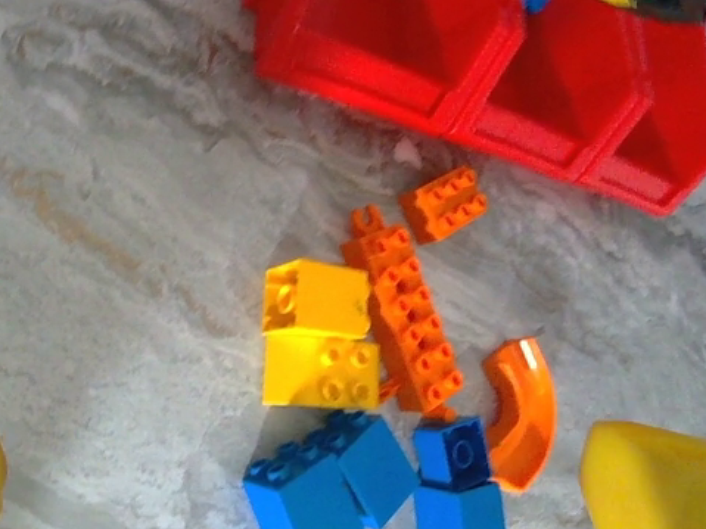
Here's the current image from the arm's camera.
Q: When handing tools across in bottom-to-top image order, which of the blue brick at 298,492 or the yellow brick at 322,372 passes over last?
A: the yellow brick
Q: Ranked by vertical place in the image, with rank 1 nearest the top edge, which of the yellow brick at 322,372 or the blue brick at 298,492 has the higher-numbered rank?
A: the blue brick
